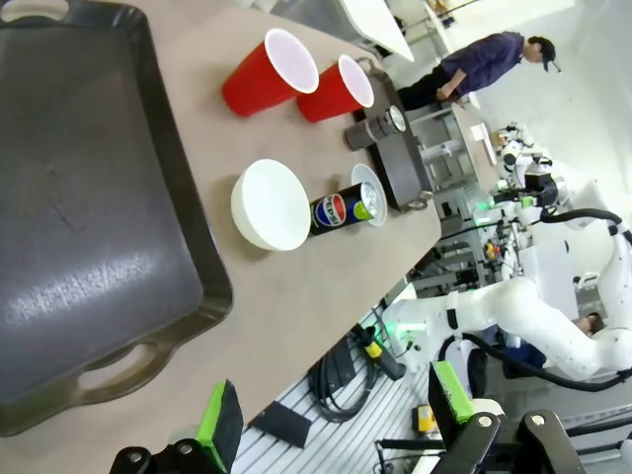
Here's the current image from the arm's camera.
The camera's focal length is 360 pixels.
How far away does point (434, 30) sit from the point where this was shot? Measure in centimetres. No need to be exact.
319cm
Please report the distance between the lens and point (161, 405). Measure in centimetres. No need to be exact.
29cm
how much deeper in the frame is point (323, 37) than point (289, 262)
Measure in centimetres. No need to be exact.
26cm
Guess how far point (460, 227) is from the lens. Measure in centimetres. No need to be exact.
230cm
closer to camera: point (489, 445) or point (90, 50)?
point (489, 445)
